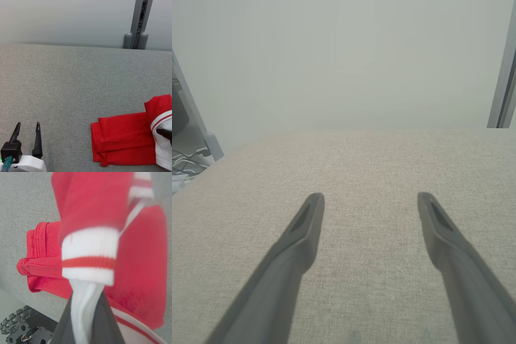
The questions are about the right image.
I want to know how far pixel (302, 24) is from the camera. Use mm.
612 mm

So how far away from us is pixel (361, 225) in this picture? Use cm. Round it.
24 cm

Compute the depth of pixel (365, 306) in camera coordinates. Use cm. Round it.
17 cm

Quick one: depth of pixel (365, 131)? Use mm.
457 mm

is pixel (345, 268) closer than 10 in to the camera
Yep

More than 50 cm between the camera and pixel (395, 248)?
Nope

